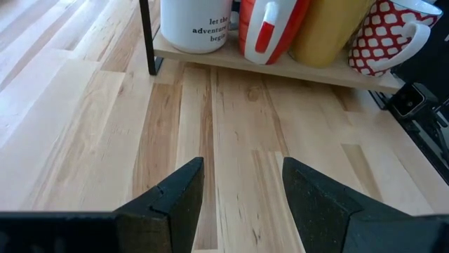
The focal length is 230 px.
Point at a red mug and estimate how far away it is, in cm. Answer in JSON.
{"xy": [271, 18], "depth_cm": 27.2}
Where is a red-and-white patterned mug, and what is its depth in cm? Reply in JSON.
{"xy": [393, 34], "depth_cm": 31.2}
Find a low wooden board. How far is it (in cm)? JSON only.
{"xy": [337, 74], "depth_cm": 36.4}
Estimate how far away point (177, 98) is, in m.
0.329
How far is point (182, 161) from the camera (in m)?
0.261
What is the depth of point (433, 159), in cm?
33.1
